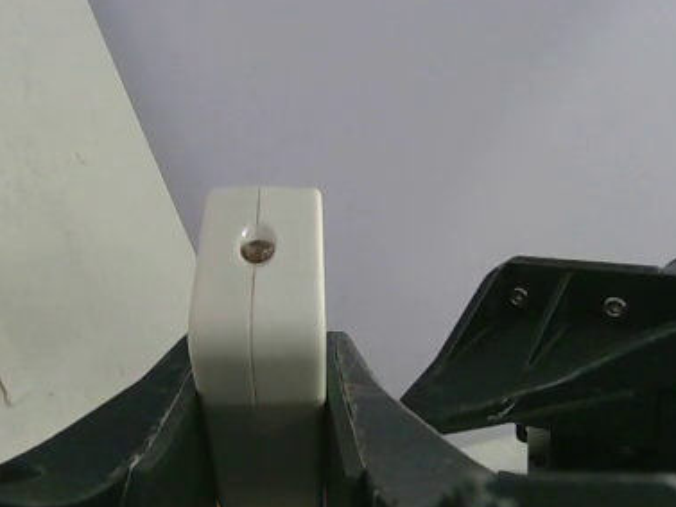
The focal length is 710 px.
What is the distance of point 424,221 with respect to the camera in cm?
81.2

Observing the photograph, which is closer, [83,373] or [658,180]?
[83,373]

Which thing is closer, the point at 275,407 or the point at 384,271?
the point at 275,407

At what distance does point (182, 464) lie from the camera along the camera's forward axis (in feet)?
0.289

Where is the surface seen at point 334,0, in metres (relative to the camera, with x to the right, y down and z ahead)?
(-0.005, -0.281, 0.788)

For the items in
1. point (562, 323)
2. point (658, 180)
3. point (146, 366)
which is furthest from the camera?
point (658, 180)

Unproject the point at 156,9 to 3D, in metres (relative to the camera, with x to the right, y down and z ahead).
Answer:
(-0.212, -0.284, 0.812)

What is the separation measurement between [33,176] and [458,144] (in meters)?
0.454

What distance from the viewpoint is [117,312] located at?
0.597m

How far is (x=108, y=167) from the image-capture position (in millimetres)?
687

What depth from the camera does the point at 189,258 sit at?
0.799 m

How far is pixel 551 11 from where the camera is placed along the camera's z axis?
2.499 feet

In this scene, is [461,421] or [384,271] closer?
[461,421]

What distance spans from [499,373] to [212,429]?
108mm

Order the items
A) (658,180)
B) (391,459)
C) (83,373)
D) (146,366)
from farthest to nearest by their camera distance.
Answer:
(658,180) → (146,366) → (83,373) → (391,459)

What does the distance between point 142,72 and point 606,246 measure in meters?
0.568

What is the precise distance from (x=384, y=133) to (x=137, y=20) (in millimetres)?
320

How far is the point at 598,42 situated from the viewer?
2.498ft

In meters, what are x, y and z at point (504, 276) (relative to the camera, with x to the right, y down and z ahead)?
(0.053, 0.008, 0.230)

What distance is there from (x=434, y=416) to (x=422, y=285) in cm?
65.3

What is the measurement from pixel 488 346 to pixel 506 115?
0.619 meters

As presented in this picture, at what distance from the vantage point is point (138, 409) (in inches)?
3.58

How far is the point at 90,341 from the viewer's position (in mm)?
540
